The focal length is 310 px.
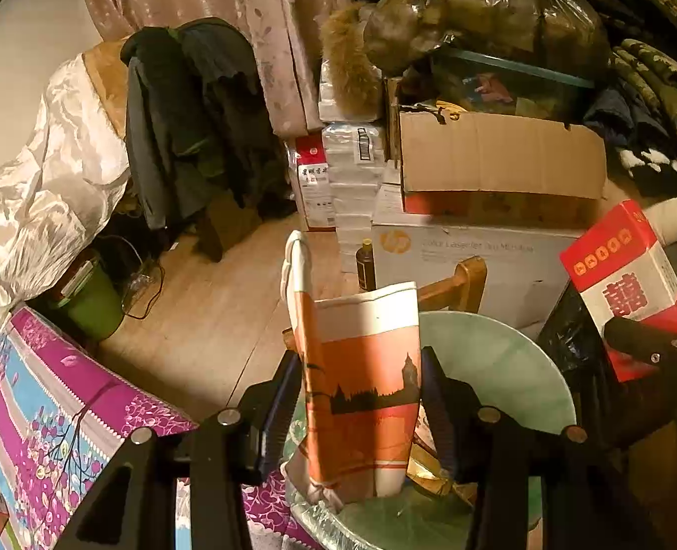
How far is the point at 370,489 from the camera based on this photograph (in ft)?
0.312

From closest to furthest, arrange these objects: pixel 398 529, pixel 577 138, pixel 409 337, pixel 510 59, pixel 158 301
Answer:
pixel 409 337 < pixel 398 529 < pixel 510 59 < pixel 577 138 < pixel 158 301

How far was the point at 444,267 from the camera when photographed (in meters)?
0.650

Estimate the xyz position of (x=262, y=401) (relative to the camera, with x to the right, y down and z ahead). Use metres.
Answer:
(-0.023, 0.036, 0.082)

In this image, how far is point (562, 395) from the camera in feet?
0.706

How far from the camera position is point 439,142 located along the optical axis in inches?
17.16

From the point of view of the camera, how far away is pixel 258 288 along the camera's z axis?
1175mm

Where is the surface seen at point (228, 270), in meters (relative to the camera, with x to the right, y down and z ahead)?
(-0.484, -0.023, 1.282)

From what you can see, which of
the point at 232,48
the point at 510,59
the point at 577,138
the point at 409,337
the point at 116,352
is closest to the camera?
the point at 409,337

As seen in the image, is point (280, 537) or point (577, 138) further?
point (577, 138)

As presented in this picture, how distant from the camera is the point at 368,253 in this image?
3.281ft

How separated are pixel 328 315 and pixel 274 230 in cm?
137.9

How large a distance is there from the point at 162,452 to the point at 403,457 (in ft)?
0.270

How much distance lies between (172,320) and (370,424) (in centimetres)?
122.4

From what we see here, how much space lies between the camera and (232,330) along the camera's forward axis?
103.7cm

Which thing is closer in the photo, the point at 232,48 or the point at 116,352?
the point at 232,48

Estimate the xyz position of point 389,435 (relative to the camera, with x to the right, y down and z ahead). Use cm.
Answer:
(1.8, 6.0, 10.1)

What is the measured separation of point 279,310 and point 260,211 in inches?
24.84

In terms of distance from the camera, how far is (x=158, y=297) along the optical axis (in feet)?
3.975

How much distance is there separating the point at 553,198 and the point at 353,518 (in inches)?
25.43

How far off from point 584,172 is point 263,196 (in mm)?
1350

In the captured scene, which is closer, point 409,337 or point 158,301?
point 409,337

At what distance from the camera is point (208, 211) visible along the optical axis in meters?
1.229
